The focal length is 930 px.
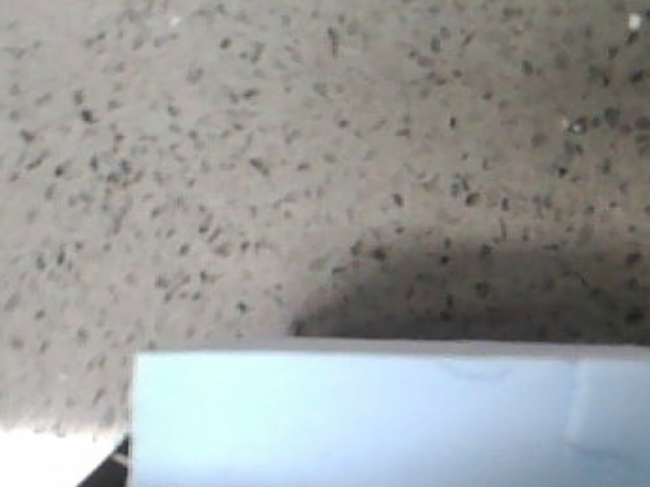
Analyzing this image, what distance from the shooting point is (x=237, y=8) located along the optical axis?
6.61 inches

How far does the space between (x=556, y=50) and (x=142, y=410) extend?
10.1 centimetres

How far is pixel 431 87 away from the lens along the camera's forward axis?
0.16m

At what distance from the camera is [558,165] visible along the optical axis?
159 millimetres

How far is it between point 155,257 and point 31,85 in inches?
1.51

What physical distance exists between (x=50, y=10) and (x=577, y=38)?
0.09 metres

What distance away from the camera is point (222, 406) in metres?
0.09

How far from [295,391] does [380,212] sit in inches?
2.87

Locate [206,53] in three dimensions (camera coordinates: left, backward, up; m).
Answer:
(0.021, -0.168, 0.034)

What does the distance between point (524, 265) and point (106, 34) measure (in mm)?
85

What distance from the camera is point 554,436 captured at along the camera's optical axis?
0.09 m

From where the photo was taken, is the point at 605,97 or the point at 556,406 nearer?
the point at 556,406

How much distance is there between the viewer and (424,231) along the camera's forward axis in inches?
6.35

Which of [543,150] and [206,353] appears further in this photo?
[543,150]

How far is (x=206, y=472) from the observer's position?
93 millimetres

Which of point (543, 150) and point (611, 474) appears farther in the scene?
point (543, 150)

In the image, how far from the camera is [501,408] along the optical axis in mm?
93

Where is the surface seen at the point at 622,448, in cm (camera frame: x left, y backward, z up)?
(-3.0, -9.2, -2.1)

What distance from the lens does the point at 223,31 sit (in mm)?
168

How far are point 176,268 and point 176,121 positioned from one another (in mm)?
26

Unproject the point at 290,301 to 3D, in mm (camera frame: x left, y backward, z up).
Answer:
(6, -164, -10)
